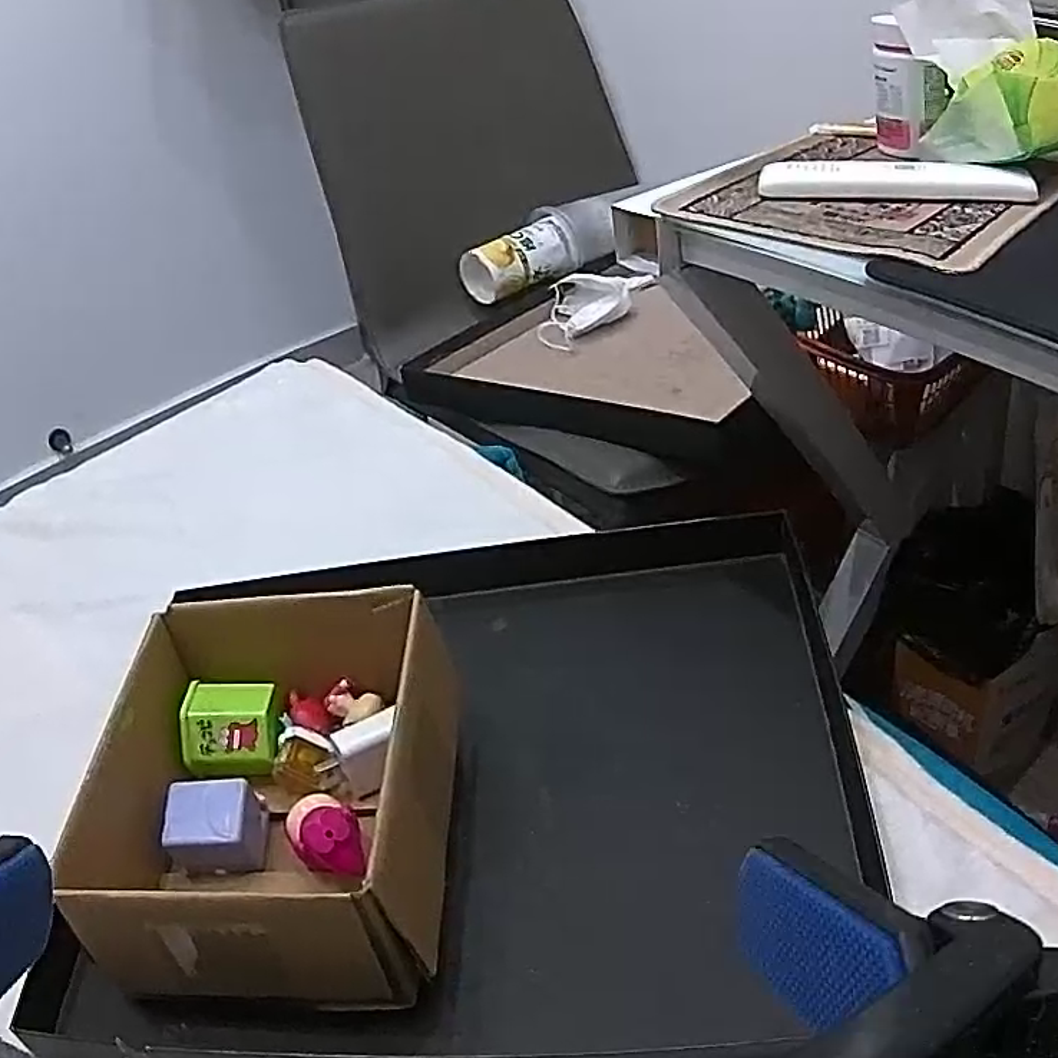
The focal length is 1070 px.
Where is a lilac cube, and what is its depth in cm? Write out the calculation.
Location: (211, 826)
Endpoints: (161, 826), (267, 826)
Span in pixels = 267 - 161 = 106 px
Actual span ≈ 5.5 cm
Distance from the camera = focal length · actual span / span in pixels = 1070 · 5.5 / 106 = 55.5 cm
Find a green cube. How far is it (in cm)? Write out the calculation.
Location: (228, 726)
Endpoints: (178, 728), (281, 730)
Span in pixels = √((281 - 178)² + (730 - 728)²) = 103 px
Actual span ≈ 5.8 cm
Distance from the camera = focal length · actual span / span in pixels = 1070 · 5.8 / 103 = 60.3 cm
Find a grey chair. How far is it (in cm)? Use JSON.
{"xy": [448, 131], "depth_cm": 112.0}
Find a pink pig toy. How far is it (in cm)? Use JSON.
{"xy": [329, 836], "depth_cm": 49.7}
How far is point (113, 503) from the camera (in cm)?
93.0
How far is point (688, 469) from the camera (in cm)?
83.2
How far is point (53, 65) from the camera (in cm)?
162.5
